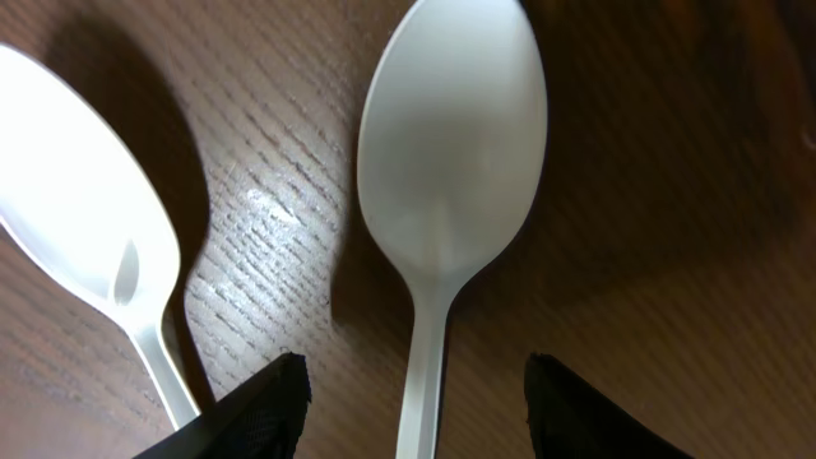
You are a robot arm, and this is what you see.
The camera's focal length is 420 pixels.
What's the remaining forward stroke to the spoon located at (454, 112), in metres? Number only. 0.015
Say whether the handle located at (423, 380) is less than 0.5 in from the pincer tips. no
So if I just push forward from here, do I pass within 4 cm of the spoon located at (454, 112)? no
